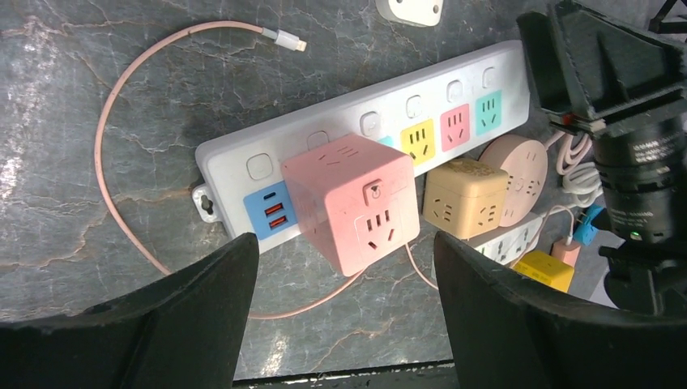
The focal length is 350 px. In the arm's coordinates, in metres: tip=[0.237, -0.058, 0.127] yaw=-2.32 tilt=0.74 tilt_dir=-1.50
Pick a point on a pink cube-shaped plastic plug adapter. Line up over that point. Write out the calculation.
Pink cube-shaped plastic plug adapter: pixel (349, 180)
Spot straight below the gripper: (269, 181)
Offset right in the picture ≈ 0.024 m
Offset up in the picture ≈ 0.012 m
Picture right, in the arm's axes = (cos(yaw), sin(yaw)) = (cos(-2.32), sin(-2.32)) = (-0.681, -0.732)
Picture up, in the arm's axes = (-sin(yaw), cos(yaw)) = (0.732, -0.681)
Move = offset right × picture right + offset up × picture up = 0.024 × (-0.681, -0.732) + 0.012 × (0.732, -0.681) = (-0.008, -0.026) m
New position = tip + move = (0.237, -0.058) + (-0.008, -0.026) = (0.229, -0.084) m
Length of the move = √((-0.008)² + (-0.026)²) = 0.027 m
Lined up before moving (within 0.02 m)? 0.027 ≥ 0.02, so no
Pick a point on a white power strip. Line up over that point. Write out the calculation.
White power strip: pixel (456, 103)
Spot straight below the gripper: (269, 181)
Offset right in the picture ≈ 0.163 m
Offset up in the picture ≈ 0.038 m
Picture right, in the arm's axes = (cos(yaw), sin(yaw)) = (cos(-2.32), sin(-2.32)) = (-0.681, -0.732)
Picture up, in the arm's axes = (-sin(yaw), cos(yaw)) = (0.732, -0.681)
Move = offset right × picture right + offset up × picture up = 0.163 × (-0.681, -0.732) + 0.038 × (0.732, -0.681) = (-0.083, -0.145) m
New position = tip + move = (0.237, -0.058) + (-0.083, -0.145) = (0.154, -0.203) m
Length of the move = √((-0.083)² + (-0.145)²) = 0.167 m
Lined up before moving (within 0.02 m)? 0.167 ≥ 0.02, so no
